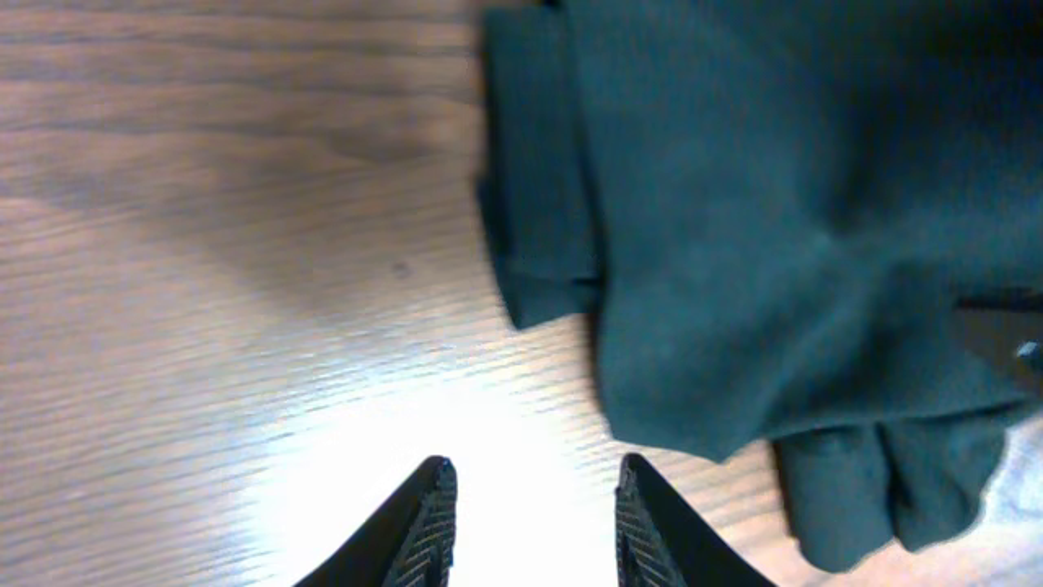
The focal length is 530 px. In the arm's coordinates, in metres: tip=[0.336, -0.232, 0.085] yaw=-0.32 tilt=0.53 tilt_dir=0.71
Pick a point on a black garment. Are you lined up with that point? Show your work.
Black garment: at (761, 188)
Spot straight below the gripper: (443, 388)
Error right in the picture ≈ 0.119 m
Error up in the picture ≈ 0.074 m
Picture right, in the arm's axes = (cos(yaw), sin(yaw)) = (cos(-0.32), sin(-0.32)) = (0.949, -0.315)
Picture up, in the arm's axes = (-sin(yaw), cos(yaw)) = (0.315, 0.949)
Move = error right × picture right + error up × picture up = 0.119 × (0.949, -0.315) + 0.074 × (0.315, 0.949) = (0.136, 0.033) m
Target = tip + move = (0.336, -0.232) + (0.136, 0.033) = (0.472, -0.199) m
Distance to move = √(0.136² + 0.033²) = 0.140 m
Lined up (within 0.02 m)? 0.140 ≥ 0.02, so no
